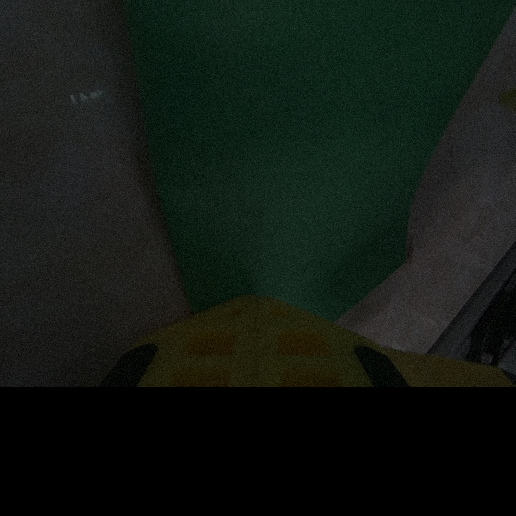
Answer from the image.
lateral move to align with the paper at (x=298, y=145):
right: 1.2 cm
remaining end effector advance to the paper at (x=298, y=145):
1.8 cm
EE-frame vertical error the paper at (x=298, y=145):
up: 4.5 cm
